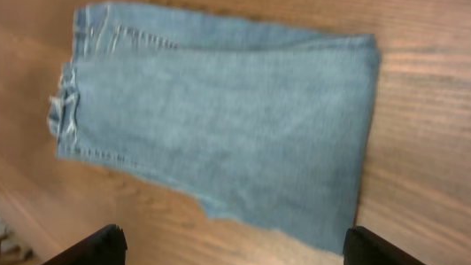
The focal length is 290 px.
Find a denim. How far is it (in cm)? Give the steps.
Location: (213, 104)
Opposite edges: (196, 197), (225, 17)
Apparent size = √((225 − 196)² + (197 − 17)²) = 182 px
Real size ≈ 23.7 cm
Distance = focal length × real size ÷ apparent size = 290 × 23.7 ÷ 182 = 37.8 cm
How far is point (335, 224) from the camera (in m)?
0.303
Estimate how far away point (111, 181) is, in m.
0.476
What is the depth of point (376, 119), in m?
0.281
